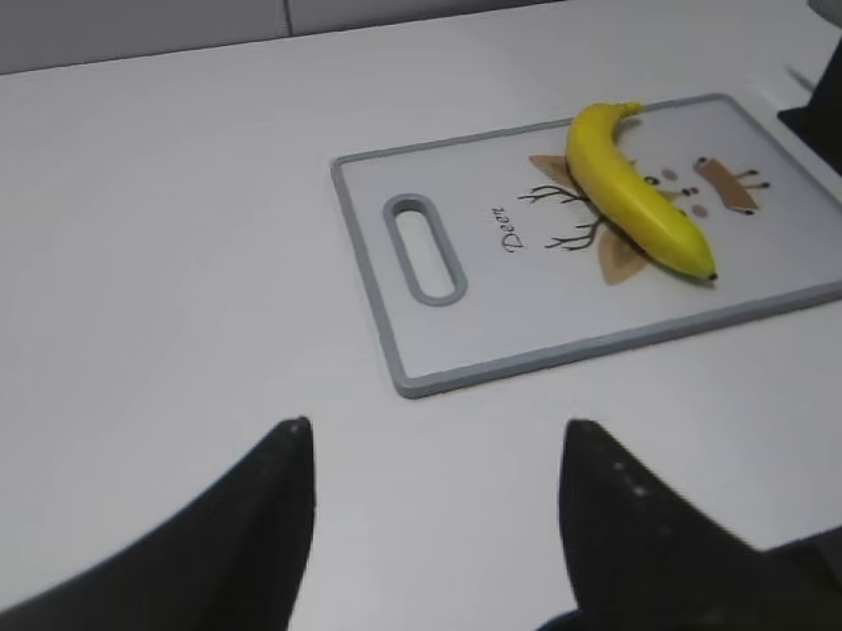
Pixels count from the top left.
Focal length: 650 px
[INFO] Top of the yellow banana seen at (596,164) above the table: 3.9 cm
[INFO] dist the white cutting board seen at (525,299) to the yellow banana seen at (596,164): 11.9 cm
